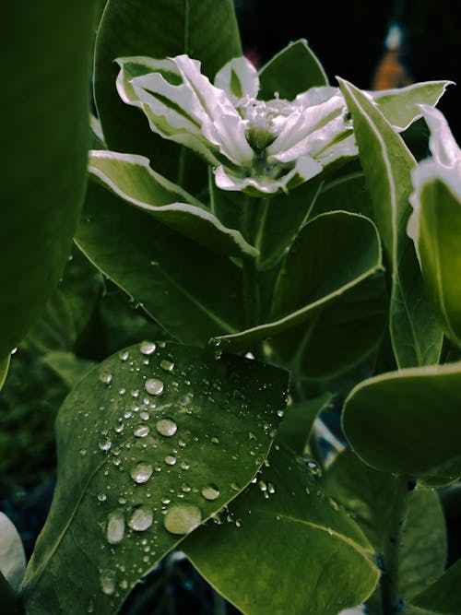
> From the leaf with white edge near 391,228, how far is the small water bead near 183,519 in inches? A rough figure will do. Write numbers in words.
three inches
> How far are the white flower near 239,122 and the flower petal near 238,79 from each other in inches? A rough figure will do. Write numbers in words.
one inch
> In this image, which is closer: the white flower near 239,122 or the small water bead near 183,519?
the small water bead
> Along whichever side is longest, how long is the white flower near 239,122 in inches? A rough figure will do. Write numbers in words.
two inches
